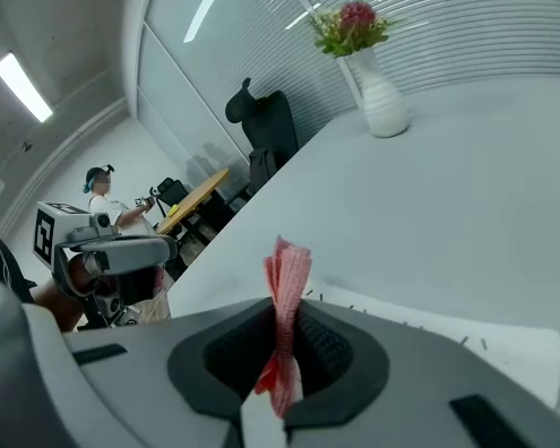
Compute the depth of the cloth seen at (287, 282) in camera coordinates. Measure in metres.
0.094 metres.

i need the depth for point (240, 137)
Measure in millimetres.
1368 millimetres.

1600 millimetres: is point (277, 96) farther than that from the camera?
No.

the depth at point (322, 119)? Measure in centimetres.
84.3 centimetres.

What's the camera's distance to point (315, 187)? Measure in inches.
14.2 inches.

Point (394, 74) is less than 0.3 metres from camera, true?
No.

